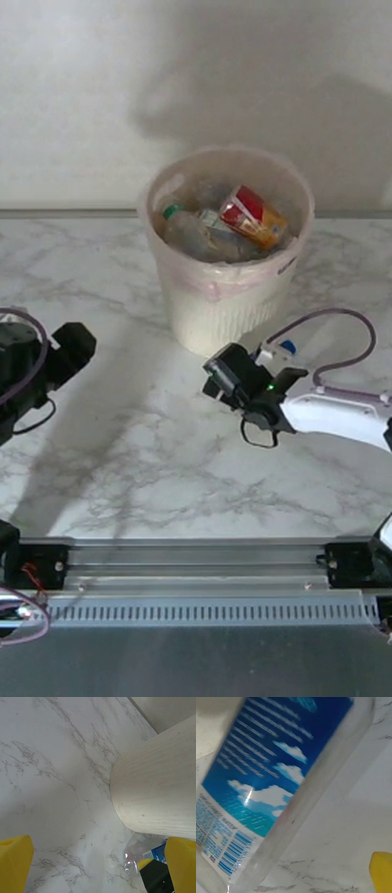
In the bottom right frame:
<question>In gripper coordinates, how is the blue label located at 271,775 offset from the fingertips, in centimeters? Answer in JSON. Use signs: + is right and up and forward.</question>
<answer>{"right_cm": -0.4, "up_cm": 4.7, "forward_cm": -0.2}</answer>
